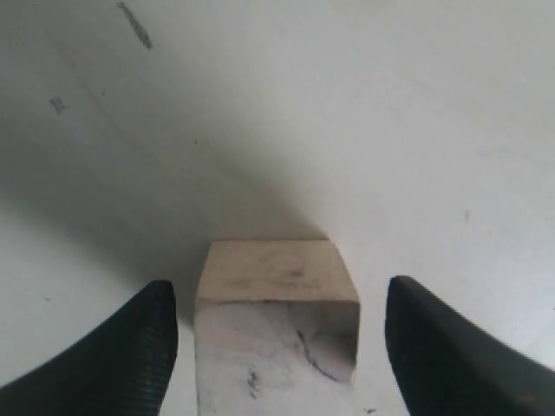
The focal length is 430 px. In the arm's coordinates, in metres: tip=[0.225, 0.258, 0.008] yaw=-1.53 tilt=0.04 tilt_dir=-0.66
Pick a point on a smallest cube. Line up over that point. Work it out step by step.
Smallest cube: at (277, 312)
Spot straight below the gripper: (281, 312)
Error right in the picture ≈ -0.002 m
Error up in the picture ≈ 0.010 m
Picture right, in the arm's axes = (cos(yaw), sin(yaw)) = (cos(-1.53), sin(-1.53)) = (0.041, -0.999)
Picture up, in the arm's axes = (-sin(yaw), cos(yaw)) = (0.999, 0.041)
Move = error right × picture right + error up × picture up = -0.002 × (0.041, -0.999) + 0.010 × (0.999, 0.041) = (0.010, 0.002) m
New position = tip + move = (0.225, 0.258) + (0.010, 0.002) = (0.235, 0.260) m
Distance to move = √(0.010² + 0.002²) = 0.010 m
Lined up before the move (within 0.02 m)? 0.010 < 0.02, so yes
